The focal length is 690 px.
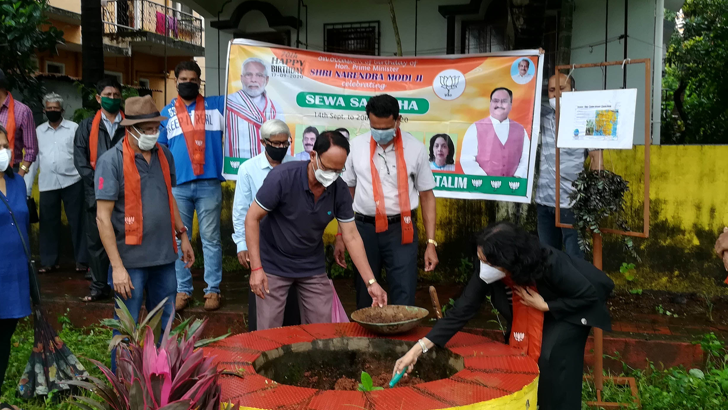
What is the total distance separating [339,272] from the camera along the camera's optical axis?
722 centimetres

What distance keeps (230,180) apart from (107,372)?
14.6 feet

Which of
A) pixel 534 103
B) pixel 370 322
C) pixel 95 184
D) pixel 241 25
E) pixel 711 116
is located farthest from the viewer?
pixel 711 116

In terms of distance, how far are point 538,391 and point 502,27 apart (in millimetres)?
6282

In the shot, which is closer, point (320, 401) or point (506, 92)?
point (320, 401)

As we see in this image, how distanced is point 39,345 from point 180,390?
198cm

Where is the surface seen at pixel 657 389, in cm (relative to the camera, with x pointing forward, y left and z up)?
(434, -185, -117)

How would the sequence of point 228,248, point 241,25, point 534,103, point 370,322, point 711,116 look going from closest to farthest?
point 370,322 < point 534,103 < point 228,248 < point 241,25 < point 711,116

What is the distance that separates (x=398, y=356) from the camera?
3.73 meters

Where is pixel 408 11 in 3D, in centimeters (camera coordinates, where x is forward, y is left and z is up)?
(922, -59, 258)

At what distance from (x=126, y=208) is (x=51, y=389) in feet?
4.08

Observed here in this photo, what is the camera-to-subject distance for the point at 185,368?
275 cm

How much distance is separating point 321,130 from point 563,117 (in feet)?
7.77

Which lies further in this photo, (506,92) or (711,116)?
(711,116)

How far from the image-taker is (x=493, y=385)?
296 centimetres

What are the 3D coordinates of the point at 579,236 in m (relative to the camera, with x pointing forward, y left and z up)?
(4.39, -1.37, -0.20)

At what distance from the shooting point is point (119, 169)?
13.8ft

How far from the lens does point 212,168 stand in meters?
5.80

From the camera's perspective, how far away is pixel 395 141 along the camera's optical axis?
4618mm

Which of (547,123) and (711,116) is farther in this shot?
(711,116)

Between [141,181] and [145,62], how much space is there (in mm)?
19340

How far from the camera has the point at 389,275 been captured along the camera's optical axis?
469 centimetres

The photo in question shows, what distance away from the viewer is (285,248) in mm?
4068
